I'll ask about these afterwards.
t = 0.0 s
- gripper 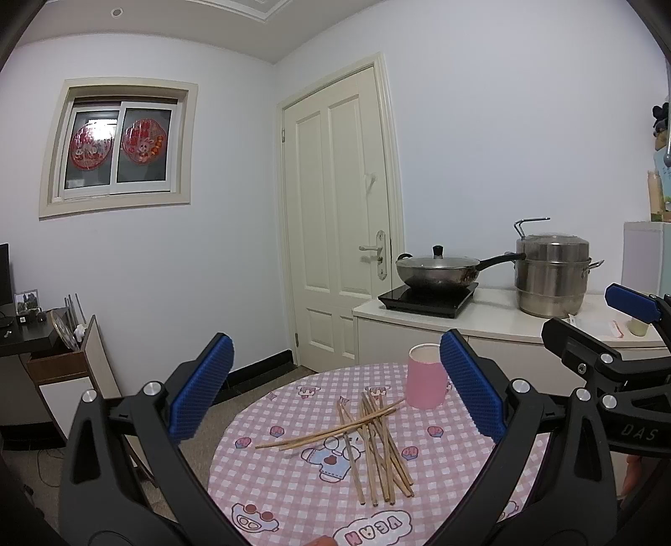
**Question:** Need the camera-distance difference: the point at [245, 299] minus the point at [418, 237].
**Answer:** 49.1 cm

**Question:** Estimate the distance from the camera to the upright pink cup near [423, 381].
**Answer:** 41.8 cm

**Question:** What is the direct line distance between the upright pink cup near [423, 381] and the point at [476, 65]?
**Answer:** 134.2 cm

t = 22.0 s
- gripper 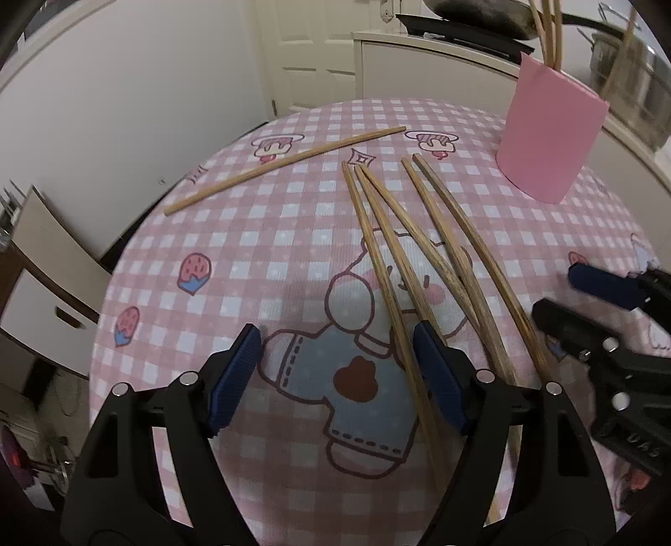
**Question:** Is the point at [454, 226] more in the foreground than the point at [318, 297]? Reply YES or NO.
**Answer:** NO

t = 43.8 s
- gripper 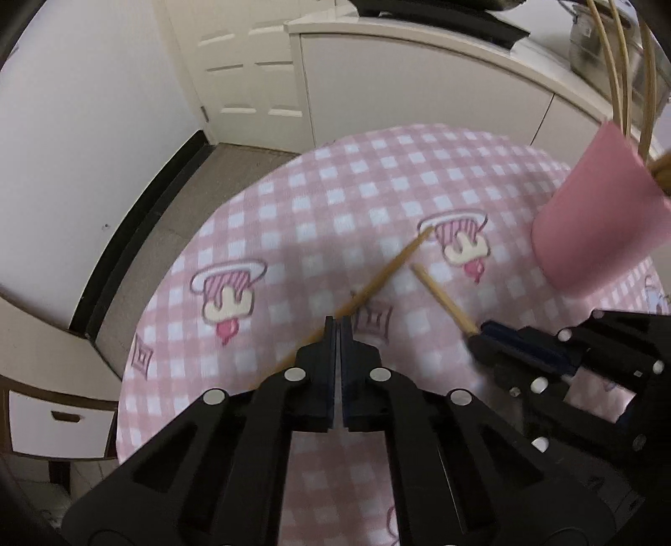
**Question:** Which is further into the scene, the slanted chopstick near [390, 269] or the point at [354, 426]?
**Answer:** The slanted chopstick near [390, 269]

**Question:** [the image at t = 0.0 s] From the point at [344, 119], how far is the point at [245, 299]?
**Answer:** 135.2 cm

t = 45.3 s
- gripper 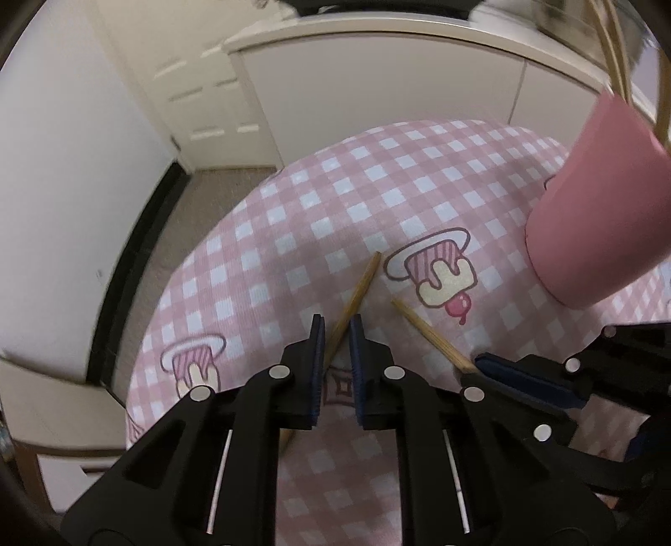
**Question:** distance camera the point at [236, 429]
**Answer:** 4.9 cm

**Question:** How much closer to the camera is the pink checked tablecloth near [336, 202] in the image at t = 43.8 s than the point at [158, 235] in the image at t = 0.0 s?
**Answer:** 107.8 cm

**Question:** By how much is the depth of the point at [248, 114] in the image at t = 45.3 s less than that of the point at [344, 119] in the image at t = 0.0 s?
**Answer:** 47.0 cm

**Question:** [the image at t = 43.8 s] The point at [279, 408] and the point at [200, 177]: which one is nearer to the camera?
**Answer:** The point at [279, 408]

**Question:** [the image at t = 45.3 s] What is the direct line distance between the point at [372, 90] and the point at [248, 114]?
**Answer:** 87.4 cm

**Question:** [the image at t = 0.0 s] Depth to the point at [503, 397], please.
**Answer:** 6.6 cm

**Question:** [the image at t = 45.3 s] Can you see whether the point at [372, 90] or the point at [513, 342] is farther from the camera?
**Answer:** The point at [372, 90]

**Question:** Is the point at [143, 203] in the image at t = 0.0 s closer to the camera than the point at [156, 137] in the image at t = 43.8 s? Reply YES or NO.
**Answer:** NO

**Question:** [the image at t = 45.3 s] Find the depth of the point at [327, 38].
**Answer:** 22.9 cm

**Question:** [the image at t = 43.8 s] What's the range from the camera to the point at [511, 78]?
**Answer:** 22.2 cm

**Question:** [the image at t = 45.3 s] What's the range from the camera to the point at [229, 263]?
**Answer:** 15.3 cm

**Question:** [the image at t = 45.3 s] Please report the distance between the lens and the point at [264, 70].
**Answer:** 28.3 cm

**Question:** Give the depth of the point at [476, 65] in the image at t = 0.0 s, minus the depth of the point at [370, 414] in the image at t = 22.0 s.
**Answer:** 74.9 cm

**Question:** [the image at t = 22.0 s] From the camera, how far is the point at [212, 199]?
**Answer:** 19.1 cm

